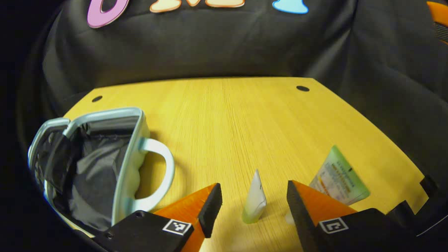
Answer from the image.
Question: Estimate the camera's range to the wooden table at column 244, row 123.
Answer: Close to 393 mm.

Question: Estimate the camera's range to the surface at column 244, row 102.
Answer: Close to 479 mm.

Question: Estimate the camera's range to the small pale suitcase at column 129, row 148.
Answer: Close to 218 mm.

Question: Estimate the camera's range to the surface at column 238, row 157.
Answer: Close to 311 mm.

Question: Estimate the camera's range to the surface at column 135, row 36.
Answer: Close to 484 mm.

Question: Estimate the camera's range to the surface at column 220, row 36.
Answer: Close to 511 mm.

